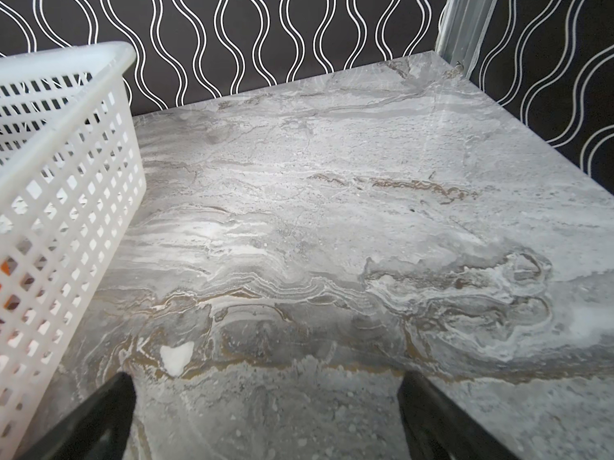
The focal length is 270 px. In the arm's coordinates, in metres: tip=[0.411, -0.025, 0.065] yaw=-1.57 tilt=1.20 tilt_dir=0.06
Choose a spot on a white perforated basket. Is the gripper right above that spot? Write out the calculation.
White perforated basket: pixel (17, 169)
Where the gripper would land: (287, 420)
Error right in the picture: about -0.103 m
Error up in the picture: about 0.069 m
Picture right, in the arm's axes = (cos(yaw), sin(yaw)) = (cos(-1.57), sin(-1.57)) = (0.001, -1.000)
Picture up, in the arm's axes = (-sin(yaw), cos(yaw)) = (1.000, 0.001)
Move = error right * picture right + error up * picture up = -0.103 * (0.001, -1.000) + 0.069 * (1.000, 0.001) = (0.069, 0.103) m
Target = tip + move = (0.411, -0.025) + (0.069, 0.103) = (0.480, 0.078) m
Distance to move = sqrt(0.069^2 + 0.103^2) = 0.124 m
Lined up (within 0.02 m)? 0.124 >= 0.02, so no
